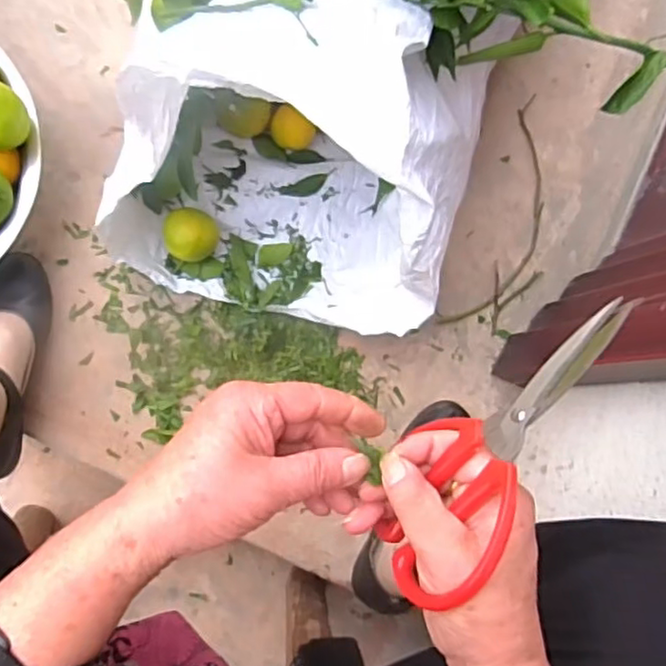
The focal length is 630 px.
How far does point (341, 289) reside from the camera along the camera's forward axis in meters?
0.734

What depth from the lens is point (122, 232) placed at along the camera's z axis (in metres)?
0.677

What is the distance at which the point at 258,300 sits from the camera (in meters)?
0.713

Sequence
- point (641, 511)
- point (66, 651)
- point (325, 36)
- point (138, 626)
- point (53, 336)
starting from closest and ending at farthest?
point (66, 651) < point (138, 626) < point (325, 36) < point (641, 511) < point (53, 336)

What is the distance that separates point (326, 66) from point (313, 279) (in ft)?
0.997

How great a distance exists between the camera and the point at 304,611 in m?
0.715

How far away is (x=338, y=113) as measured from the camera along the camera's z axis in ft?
1.569

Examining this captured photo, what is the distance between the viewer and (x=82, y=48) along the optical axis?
2.388 feet

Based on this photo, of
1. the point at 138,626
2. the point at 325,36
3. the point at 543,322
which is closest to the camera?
the point at 138,626

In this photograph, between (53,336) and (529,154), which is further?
(529,154)

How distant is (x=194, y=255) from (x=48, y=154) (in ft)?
0.711

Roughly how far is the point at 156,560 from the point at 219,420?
0.071m

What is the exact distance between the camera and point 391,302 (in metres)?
0.695

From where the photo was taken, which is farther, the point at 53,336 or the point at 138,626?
the point at 53,336

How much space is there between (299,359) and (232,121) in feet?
0.930

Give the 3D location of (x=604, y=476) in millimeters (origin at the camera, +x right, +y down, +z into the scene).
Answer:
(246, 134, 609)

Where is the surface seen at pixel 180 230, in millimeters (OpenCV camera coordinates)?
(-168, -112, 674)

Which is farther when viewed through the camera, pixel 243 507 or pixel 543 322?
pixel 543 322

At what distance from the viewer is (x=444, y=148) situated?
56.3cm

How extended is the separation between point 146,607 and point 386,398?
0.392 m

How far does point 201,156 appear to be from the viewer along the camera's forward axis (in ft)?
2.415

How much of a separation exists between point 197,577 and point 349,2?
0.658 metres

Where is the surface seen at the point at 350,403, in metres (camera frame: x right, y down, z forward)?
(0.007, 0.036, 0.324)
